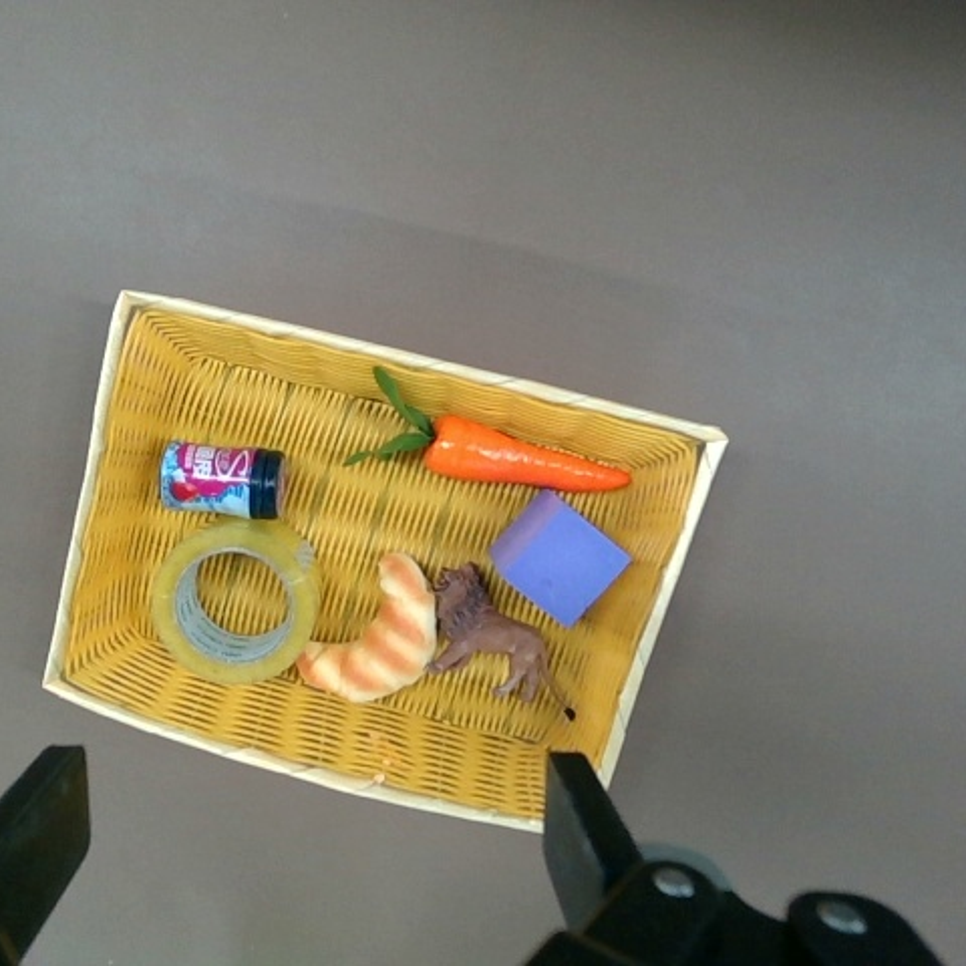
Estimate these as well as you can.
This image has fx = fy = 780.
<question>If this photo were printed as a transparency, would the tape seen at (220, 655) appear on the left or right when viewed face-up?</question>
<answer>Left.</answer>
<question>Which side of the tape seen at (220, 655) is its near side to the gripper, left or right, as the camera sees it?</question>
<answer>Right.</answer>
